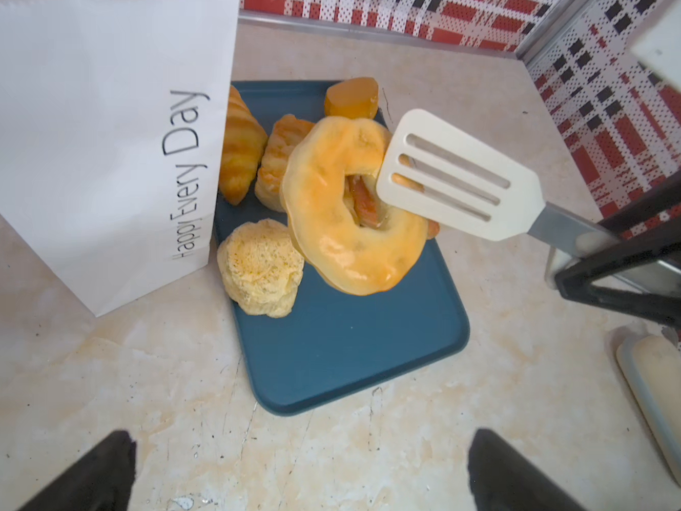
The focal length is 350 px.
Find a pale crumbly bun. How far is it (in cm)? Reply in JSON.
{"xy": [260, 270], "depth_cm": 32.0}
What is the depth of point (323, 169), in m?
0.194
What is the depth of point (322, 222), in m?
0.186
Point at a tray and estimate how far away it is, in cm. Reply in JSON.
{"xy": [334, 356], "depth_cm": 36.3}
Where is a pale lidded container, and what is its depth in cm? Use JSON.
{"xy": [680, 418], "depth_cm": 41.8}
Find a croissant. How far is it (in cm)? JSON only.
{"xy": [242, 154], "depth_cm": 37.5}
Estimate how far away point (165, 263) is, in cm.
30.1
